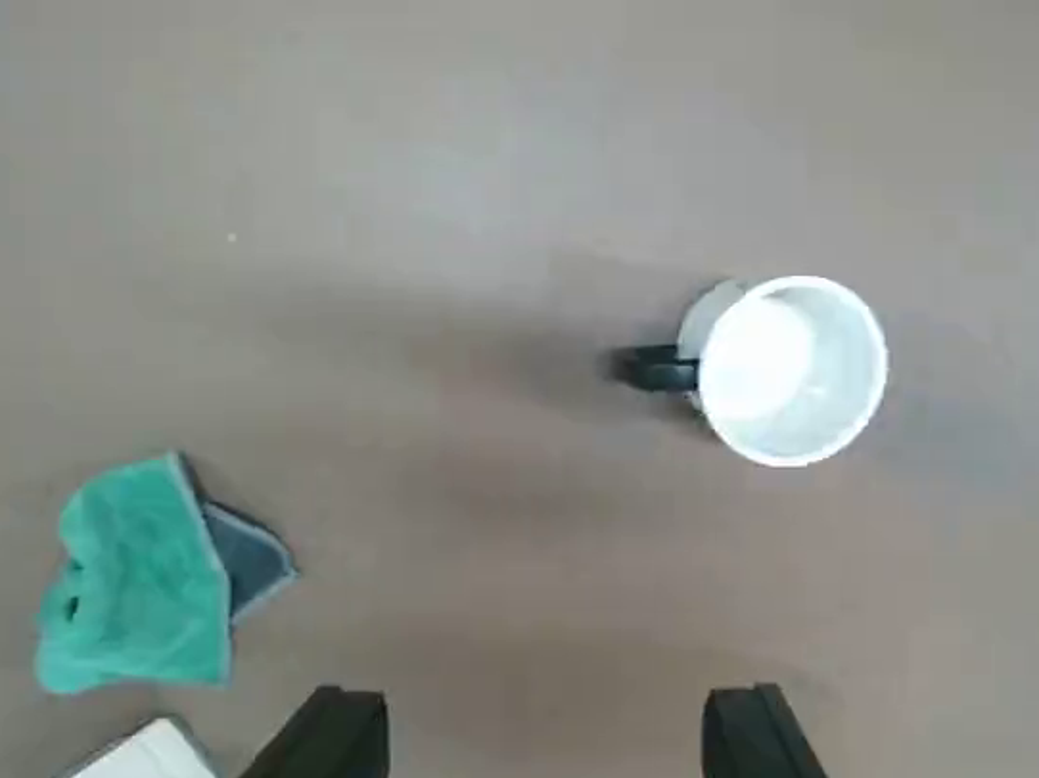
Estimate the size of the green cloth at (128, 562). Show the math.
Actual size ~ 12.3 cm
Opposite edges: (122, 467), (136, 680)
Size in the image = sqrt((136 - 122)**2 + (680 - 467)**2) = 213 px
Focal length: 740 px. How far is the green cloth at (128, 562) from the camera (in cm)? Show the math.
Depth = focal length * actual size / size in the image = 740 * 12.3 / 213 = 42.7 cm
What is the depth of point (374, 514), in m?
0.452
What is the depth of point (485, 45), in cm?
38.7
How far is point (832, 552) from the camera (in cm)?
48.9
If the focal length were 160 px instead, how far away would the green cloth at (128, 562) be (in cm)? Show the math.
Depth = focal length * actual size / size in the image = 160 * 12.3 / 213 = 9.2 cm
